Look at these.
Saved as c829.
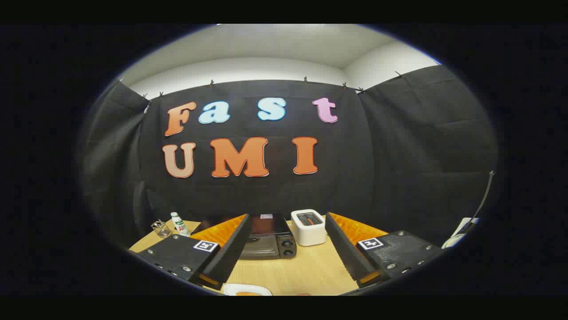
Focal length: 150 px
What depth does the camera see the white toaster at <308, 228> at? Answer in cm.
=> ~51.8 centimetres
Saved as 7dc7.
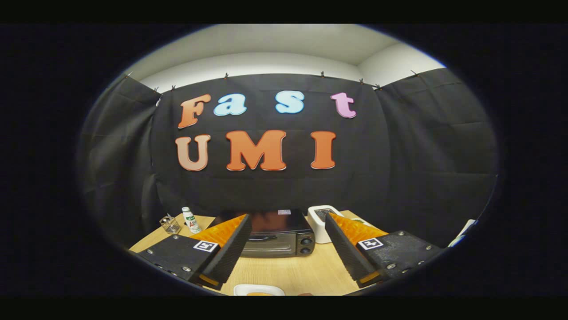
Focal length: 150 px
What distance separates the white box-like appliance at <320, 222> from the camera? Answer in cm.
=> ~52.3 centimetres
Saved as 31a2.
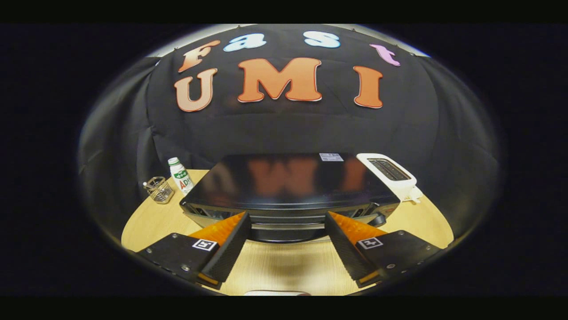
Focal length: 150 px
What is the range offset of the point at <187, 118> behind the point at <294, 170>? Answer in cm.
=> ~30.7 centimetres
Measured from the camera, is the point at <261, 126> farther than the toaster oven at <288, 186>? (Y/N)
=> Y
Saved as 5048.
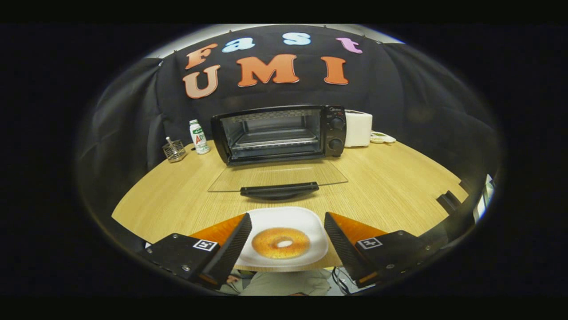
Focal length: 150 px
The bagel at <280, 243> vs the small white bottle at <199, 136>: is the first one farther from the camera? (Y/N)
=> N
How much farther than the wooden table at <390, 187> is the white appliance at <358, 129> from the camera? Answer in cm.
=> ~17.3 centimetres
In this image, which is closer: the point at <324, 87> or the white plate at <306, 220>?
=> the white plate at <306, 220>
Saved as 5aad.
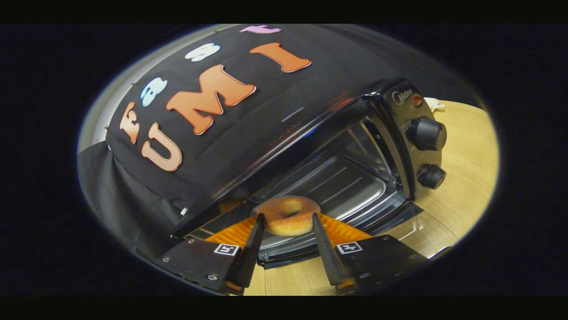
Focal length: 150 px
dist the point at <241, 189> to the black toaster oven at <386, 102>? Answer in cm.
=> ~13.7 centimetres
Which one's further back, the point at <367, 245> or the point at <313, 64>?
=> the point at <313, 64>
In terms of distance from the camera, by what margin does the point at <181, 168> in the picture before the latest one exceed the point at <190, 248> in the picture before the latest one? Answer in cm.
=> ~37.9 centimetres
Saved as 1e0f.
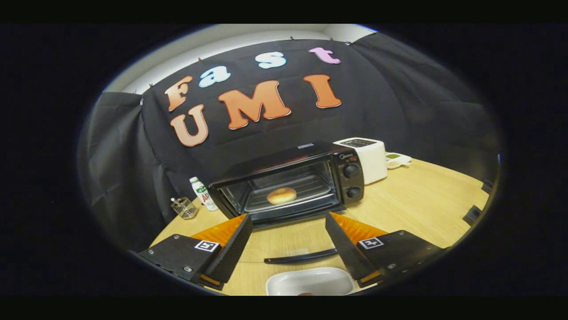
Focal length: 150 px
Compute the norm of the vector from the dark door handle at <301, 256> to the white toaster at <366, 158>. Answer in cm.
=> ~36.5 centimetres
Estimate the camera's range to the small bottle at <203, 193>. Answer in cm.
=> ~51.0 centimetres
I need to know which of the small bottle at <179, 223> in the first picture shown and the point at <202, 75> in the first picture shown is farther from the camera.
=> the point at <202, 75> in the first picture shown
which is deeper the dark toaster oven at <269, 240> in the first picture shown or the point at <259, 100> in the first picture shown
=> the point at <259, 100> in the first picture shown
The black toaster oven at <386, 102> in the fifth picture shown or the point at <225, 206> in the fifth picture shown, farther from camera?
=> the point at <225, 206> in the fifth picture shown
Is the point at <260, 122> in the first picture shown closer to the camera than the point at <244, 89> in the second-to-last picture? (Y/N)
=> N
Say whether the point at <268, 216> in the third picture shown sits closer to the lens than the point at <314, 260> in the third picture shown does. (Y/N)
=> Y
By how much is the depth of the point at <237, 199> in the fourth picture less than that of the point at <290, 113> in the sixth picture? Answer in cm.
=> 45.2 centimetres
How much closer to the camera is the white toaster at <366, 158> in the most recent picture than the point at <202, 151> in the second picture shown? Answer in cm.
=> 39.7 centimetres
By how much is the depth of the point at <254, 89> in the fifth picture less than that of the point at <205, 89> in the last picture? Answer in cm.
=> 15.6 centimetres
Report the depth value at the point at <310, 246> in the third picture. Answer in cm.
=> ~29.6 centimetres
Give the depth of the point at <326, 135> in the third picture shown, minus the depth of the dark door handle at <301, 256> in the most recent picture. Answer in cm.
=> 40.5 centimetres
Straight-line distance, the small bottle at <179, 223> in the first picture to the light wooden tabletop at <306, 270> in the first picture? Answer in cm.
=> ~61.8 centimetres
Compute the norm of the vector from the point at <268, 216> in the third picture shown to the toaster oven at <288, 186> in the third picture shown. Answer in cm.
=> ~7.3 centimetres
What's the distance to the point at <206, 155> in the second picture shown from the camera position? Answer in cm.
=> ~80.7 centimetres
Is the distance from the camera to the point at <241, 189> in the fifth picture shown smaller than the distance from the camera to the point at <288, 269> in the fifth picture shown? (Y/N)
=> Y
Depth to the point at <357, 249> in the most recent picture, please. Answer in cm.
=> ~7.0 centimetres
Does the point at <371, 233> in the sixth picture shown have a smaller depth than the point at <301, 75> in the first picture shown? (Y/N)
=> Y
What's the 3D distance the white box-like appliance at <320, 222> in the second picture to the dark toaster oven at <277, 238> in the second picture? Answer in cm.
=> ~20.1 centimetres
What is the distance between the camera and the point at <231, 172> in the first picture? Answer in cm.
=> ~83.1 centimetres
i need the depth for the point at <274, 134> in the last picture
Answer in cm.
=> ~77.5 centimetres
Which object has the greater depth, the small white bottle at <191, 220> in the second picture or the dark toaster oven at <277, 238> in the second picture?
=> the small white bottle
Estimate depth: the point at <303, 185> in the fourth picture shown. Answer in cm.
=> ~25.6 centimetres
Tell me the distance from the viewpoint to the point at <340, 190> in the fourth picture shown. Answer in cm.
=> ~29.3 centimetres
